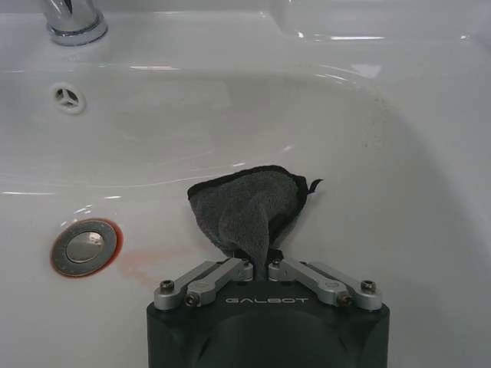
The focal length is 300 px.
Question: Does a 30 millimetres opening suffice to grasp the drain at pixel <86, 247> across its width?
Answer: No.

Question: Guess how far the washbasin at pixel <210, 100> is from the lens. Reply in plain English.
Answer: 245 millimetres.

